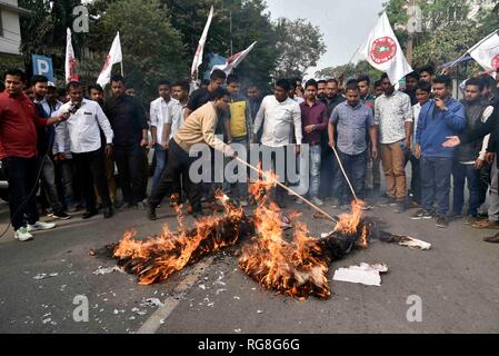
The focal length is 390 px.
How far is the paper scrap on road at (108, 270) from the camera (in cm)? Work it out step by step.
Opposite edges: (92, 272), (124, 270)
Real size ≈ 32.7 cm
Apparent size = √((124 - 92)² + (272 - 270)²) = 32 px
Distance = focal length × real size / apparent size = 390 × 32.7 / 32 = 398.5 cm
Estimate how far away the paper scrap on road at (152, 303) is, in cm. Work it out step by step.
Opposite edges: (142, 300), (163, 304)
Real size ≈ 17.7 cm
Apparent size = √((163 - 142)² + (304 - 300)²) = 21 px
Distance = focal length × real size / apparent size = 390 × 17.7 / 21 = 328.7 cm
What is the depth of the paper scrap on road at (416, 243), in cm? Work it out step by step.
Opposite edges: (403, 240), (430, 248)
Real size ≈ 33.9 cm
Apparent size = √((430 - 403)² + (248 - 240)²) = 28 px
Distance = focal length × real size / apparent size = 390 × 33.9 / 28 = 472.2 cm
